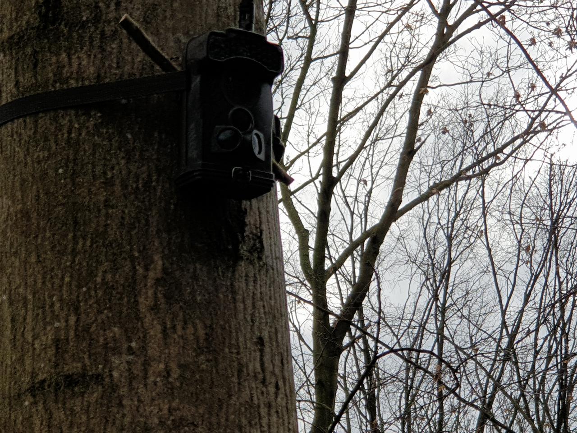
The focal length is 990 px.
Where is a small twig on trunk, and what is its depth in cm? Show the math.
Pixel: (146, 44)
Edges: (121, 18), (173, 71)
Apparent size = √((173 - 121)² + (71 - 18)²) = 74 px
Physical size ≈ 5.9 cm
Distance = focal length × physical size / apparent size = 990 × 5.9 / 74 = 78.9 cm
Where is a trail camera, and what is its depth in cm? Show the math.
Pixel: (230, 115)
Edges: (226, 195), (234, 28)
Apparent size = √((234 - 226)² + (195 - 28)²) = 167 px
Physical size ≈ 13.6 cm
Distance = focal length × physical size / apparent size = 990 × 13.6 / 167 = 80.6 cm
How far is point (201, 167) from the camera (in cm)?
77.6
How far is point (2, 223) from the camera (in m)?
0.813
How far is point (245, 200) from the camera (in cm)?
82.4
